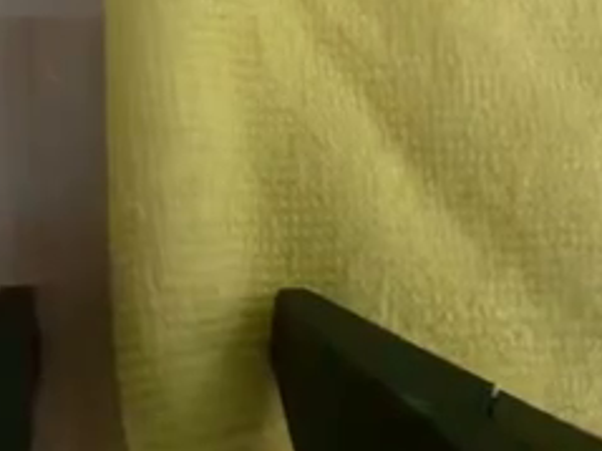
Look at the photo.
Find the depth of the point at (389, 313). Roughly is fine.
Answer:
11 cm
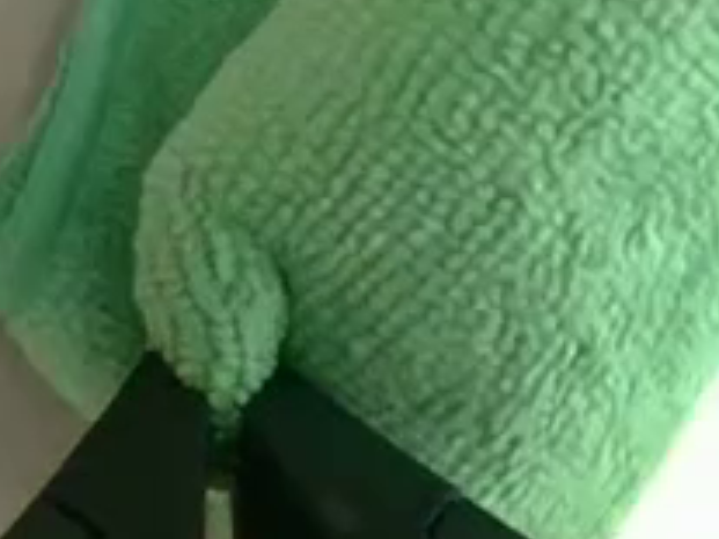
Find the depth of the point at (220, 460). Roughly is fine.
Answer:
9 cm
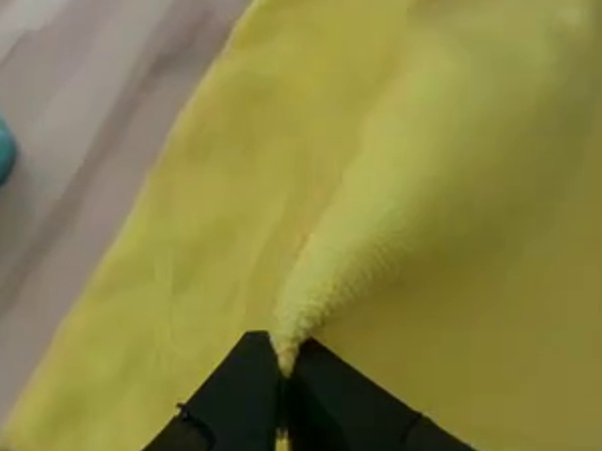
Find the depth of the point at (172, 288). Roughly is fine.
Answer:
26 cm
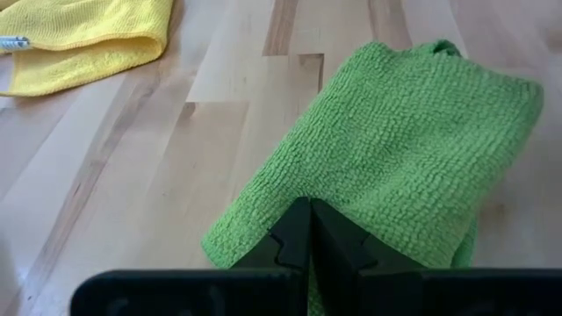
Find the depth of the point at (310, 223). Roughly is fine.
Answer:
8 cm
